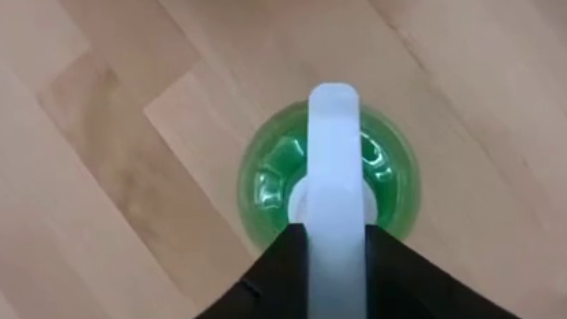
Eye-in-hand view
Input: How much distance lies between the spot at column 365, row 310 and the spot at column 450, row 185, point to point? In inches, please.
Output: 6.8
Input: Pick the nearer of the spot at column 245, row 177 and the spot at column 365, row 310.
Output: spot at column 365, row 310
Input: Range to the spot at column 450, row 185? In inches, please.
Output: 9.7
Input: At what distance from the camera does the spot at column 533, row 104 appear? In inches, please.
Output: 9.4
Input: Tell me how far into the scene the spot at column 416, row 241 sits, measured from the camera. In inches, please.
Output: 9.8
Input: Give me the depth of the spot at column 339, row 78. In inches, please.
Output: 9.8
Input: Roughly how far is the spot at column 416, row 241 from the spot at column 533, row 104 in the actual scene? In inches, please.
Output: 3.9
